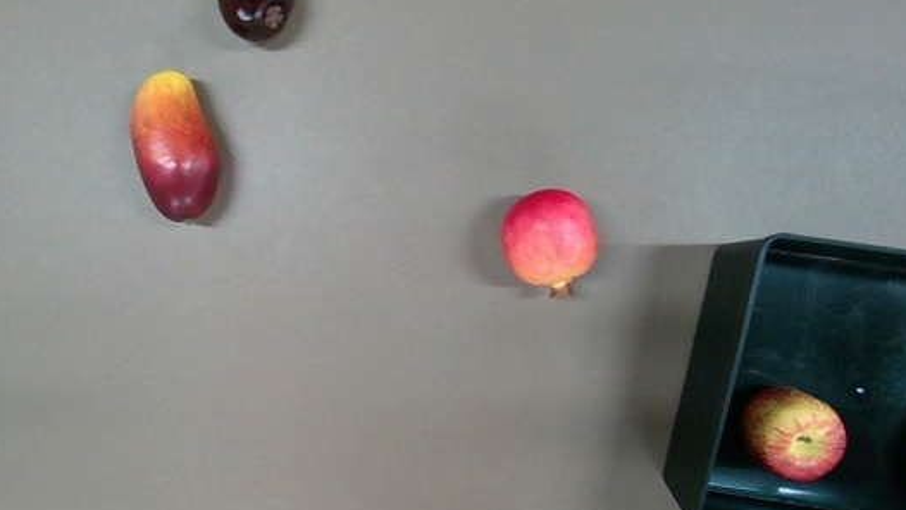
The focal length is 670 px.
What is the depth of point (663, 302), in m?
0.584
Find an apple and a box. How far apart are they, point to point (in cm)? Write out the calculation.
Apple: at (791, 433), depth ≈ 52.8 cm
Box: at (705, 397), depth ≈ 53.7 cm
Gap in the image plane ≈ 7.1 cm
Depth gap = 53.7 - 52.8 = 0.9 cm
Distance = √(gap in the image plane² + depth gap²) = √(7.1² + 0.9²) = 7.2 cm
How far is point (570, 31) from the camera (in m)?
0.548
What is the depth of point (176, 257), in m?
0.609
